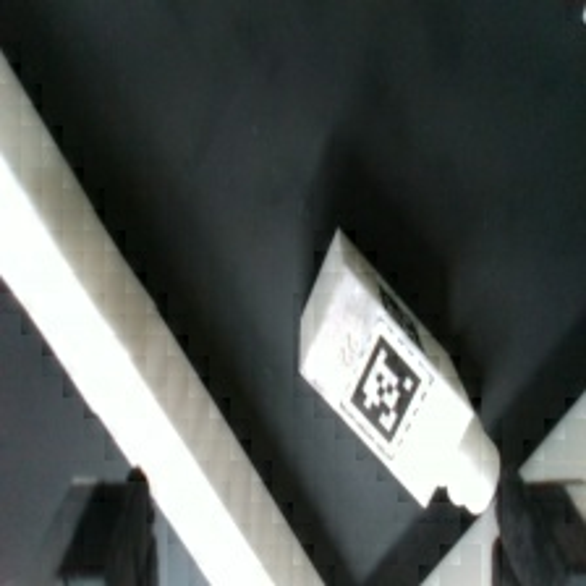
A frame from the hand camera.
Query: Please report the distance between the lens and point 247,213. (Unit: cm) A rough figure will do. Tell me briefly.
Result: The camera is 18 centimeters from point 247,213.
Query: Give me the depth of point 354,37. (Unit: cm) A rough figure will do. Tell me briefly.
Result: Approximately 17 centimeters.
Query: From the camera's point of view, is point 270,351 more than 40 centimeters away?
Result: no
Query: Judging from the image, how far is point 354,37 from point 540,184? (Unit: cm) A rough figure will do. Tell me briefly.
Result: Roughly 9 centimeters in a straight line.
